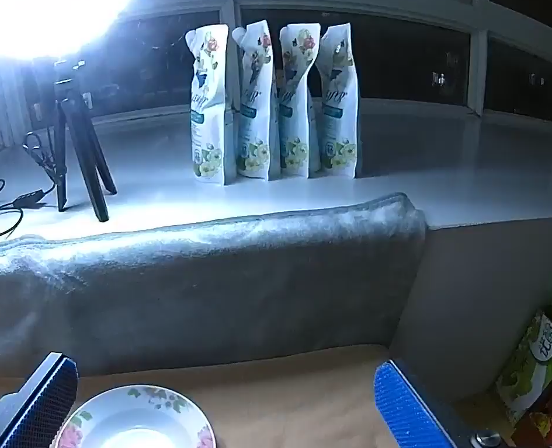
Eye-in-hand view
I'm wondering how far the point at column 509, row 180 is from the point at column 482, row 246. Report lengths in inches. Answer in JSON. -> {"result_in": 9.3}
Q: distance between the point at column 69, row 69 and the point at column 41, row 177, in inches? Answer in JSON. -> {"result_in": 12.9}
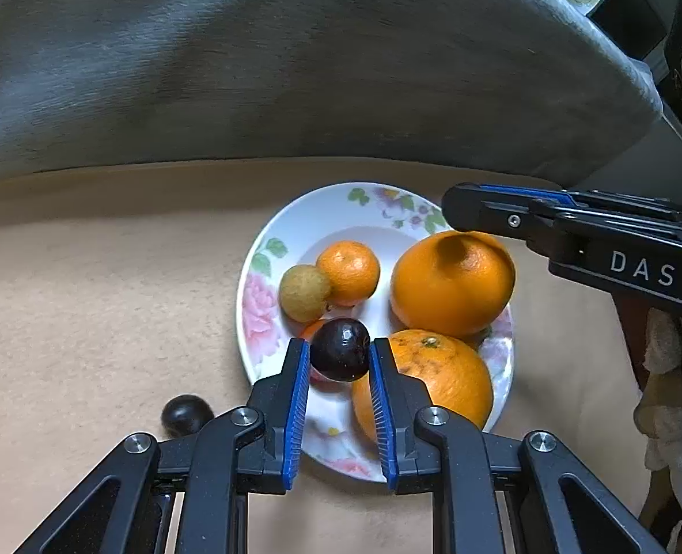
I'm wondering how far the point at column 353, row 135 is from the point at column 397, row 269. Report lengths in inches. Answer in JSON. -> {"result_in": 3.8}
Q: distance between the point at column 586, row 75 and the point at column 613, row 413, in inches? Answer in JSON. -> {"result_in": 13.2}
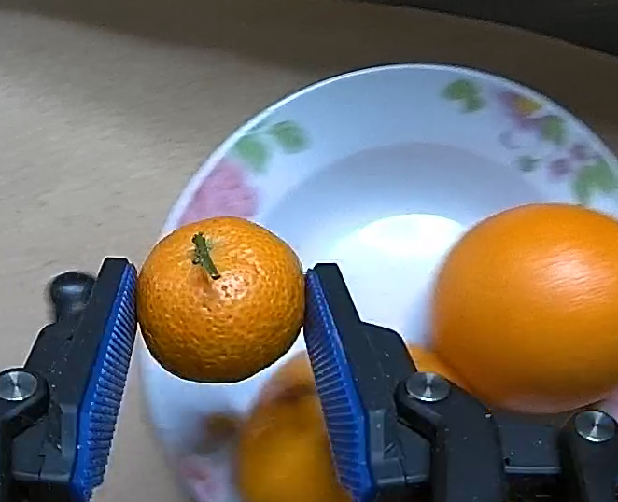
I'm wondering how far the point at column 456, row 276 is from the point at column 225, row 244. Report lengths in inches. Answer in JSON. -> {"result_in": 3.2}
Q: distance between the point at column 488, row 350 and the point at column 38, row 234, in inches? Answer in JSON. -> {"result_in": 7.3}
